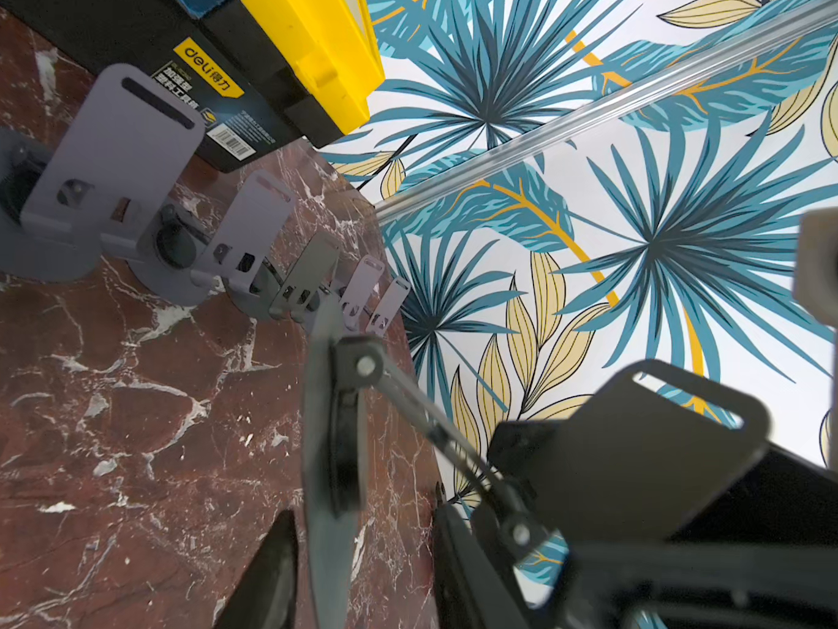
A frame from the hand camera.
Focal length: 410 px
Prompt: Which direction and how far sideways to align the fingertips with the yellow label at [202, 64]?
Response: Left by 0.117 metres

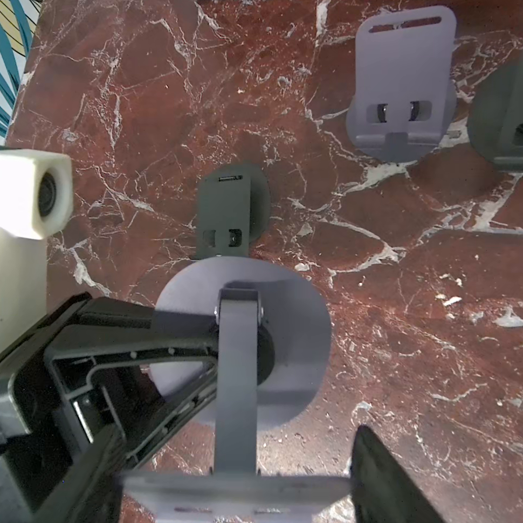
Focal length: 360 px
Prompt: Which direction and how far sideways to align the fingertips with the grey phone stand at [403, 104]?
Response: Right by 0.118 metres

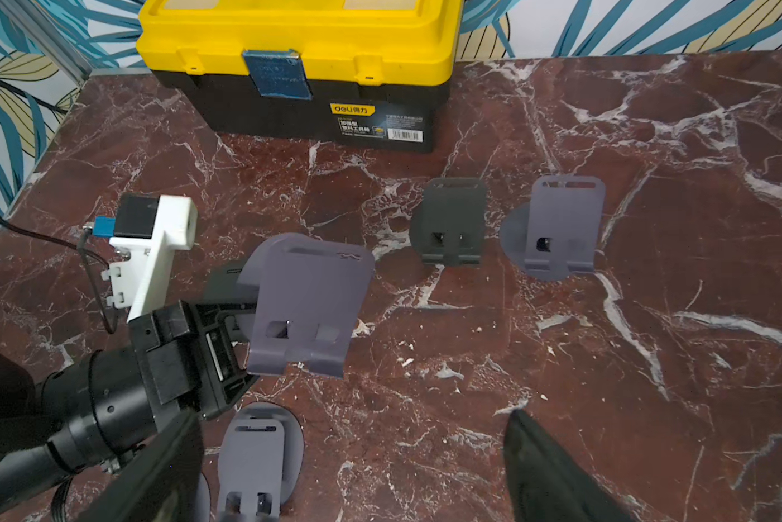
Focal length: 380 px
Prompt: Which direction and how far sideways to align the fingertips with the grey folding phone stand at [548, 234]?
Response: Right by 0.185 metres

